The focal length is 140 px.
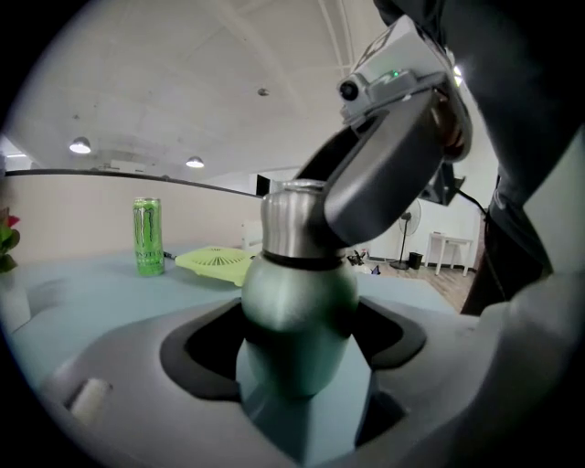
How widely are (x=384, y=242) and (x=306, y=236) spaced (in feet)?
10.751

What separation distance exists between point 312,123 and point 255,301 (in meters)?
4.070

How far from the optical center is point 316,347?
72 mm

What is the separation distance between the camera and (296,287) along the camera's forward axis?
0.237ft

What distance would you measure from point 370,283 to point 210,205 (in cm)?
71.1

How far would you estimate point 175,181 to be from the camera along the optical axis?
1.462 feet

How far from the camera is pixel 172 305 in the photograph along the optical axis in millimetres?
134

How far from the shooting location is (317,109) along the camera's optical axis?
9.141ft

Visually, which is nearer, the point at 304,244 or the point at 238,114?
the point at 304,244

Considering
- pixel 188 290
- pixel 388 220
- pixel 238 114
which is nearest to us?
pixel 388 220

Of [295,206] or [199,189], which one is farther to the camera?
[199,189]

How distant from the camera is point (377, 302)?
0.086 m

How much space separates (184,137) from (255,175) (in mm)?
2647

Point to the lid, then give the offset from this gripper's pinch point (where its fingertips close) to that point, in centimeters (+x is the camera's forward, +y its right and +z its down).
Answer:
[293, 225], offset (-3.9, -0.7, -5.8)

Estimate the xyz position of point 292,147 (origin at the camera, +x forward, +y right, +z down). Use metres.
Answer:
(3.299, -0.005, -2.285)

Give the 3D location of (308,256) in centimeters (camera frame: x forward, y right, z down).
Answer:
(7.4, 0.9, 1.2)

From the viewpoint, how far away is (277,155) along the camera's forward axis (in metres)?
3.489

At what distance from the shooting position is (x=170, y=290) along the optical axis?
0.166 metres
